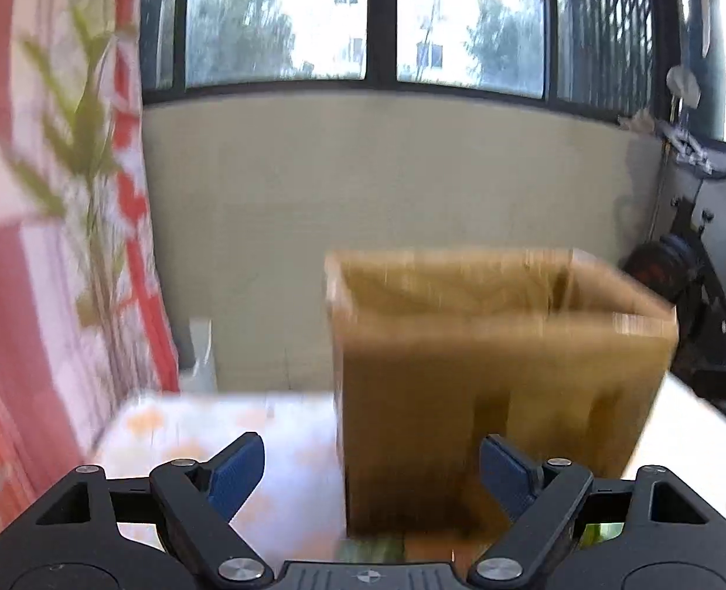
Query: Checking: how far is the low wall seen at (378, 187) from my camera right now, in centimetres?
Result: 151.4 cm
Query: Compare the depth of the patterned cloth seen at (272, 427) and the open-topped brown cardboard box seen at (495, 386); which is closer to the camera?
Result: The open-topped brown cardboard box
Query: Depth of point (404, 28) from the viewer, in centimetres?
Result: 146.3 cm
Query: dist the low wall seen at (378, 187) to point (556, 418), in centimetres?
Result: 129.5 cm
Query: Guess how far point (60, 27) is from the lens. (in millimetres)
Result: 395 mm
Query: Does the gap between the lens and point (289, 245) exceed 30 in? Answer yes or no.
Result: Yes
